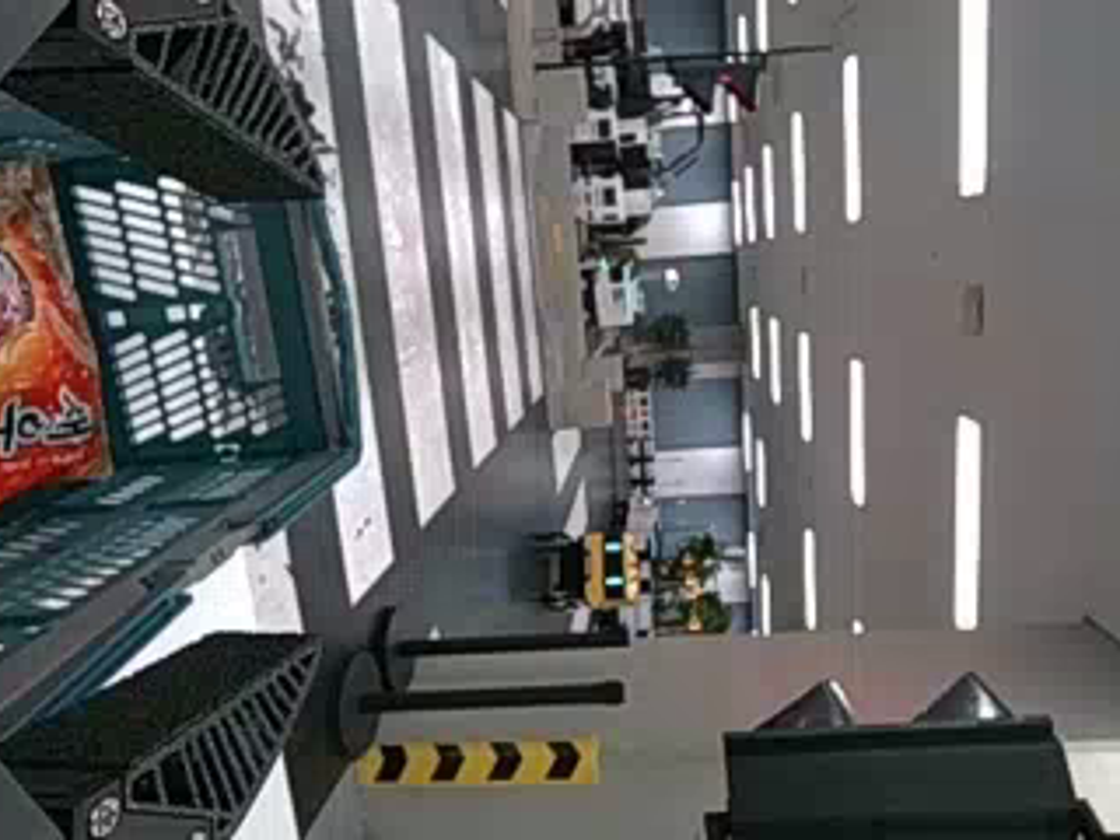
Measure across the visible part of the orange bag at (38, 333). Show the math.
True size ≈ 16.7 cm
Opposite edges: (36, 162), (40, 487)
Apparent size = √((40 − 36)² + (487 − 162)²) = 325 px
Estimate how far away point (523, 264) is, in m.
5.937
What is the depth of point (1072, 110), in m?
2.900
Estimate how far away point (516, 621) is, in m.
4.986
